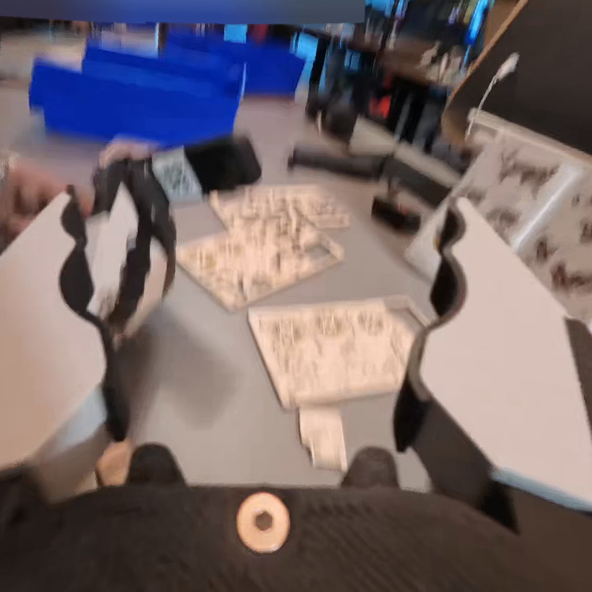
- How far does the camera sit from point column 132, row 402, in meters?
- 0.287m
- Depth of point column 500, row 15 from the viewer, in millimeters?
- 1734mm
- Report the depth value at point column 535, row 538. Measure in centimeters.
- 6.0cm
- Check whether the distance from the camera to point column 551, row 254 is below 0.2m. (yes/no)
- No
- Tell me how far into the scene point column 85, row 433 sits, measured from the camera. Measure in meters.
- 0.069m
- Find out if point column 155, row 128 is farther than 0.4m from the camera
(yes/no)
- Yes
